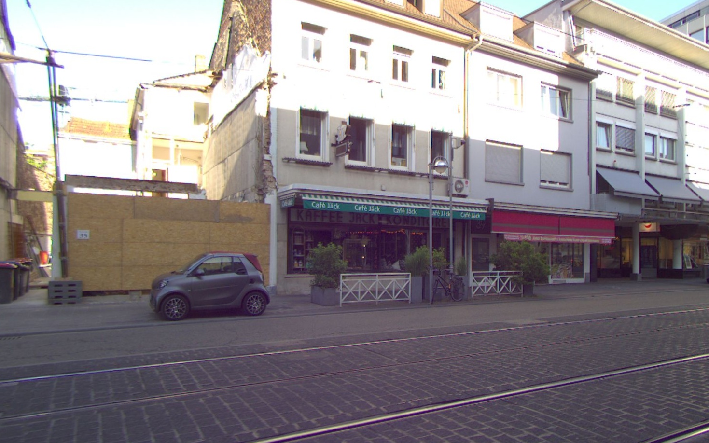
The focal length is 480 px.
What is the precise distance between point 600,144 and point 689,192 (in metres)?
7.31

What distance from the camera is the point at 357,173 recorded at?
59.9 ft

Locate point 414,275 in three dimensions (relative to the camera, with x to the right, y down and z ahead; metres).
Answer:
(1.89, 1.65, 14.90)

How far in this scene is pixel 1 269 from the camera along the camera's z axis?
13.1 m

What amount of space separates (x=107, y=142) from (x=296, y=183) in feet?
66.5

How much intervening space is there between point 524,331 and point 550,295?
9.18 meters

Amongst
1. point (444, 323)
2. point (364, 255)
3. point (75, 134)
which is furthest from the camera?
point (75, 134)

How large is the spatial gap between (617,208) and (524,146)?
7.19 m

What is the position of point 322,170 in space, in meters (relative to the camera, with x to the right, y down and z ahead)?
(-1.18, -1.79, 17.58)

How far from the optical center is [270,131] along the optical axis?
16.7m

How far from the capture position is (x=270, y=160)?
1660cm

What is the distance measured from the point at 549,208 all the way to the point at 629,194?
8.15m

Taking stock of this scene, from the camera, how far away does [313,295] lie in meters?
14.3

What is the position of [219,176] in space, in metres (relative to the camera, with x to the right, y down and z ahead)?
(-5.92, -1.88, 21.26)

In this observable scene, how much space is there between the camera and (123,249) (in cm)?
1432

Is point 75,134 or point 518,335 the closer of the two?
point 518,335

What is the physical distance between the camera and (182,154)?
88.7 feet

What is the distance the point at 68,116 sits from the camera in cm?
3126

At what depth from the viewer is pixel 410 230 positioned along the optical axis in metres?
23.2

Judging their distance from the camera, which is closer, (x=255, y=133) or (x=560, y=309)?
(x=560, y=309)

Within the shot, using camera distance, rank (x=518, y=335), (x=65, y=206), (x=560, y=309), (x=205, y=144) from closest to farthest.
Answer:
1. (x=518, y=335)
2. (x=560, y=309)
3. (x=65, y=206)
4. (x=205, y=144)

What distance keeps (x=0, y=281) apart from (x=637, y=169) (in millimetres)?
30093

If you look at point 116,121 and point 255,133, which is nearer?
point 255,133
